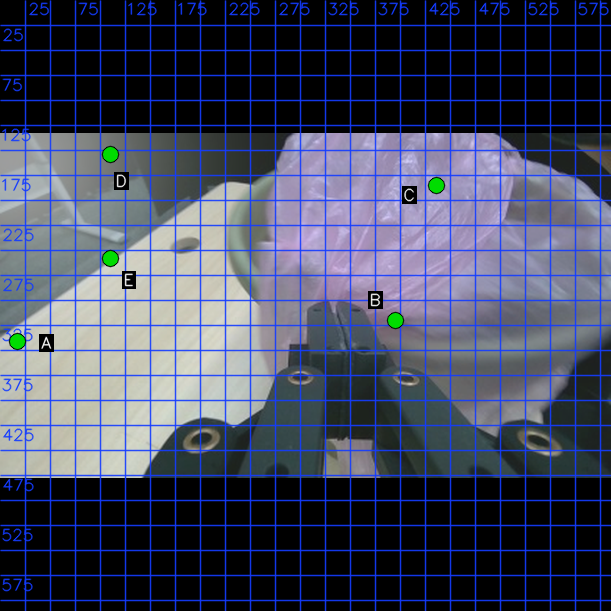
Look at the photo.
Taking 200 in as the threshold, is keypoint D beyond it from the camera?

No.

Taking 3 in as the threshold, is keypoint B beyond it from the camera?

Yes.

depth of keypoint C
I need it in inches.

6.5 in.

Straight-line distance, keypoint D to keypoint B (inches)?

112.6 in.

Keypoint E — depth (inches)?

66.2 in.

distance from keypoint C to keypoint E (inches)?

74.8 in.

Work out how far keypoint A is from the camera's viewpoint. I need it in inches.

15.1 in.

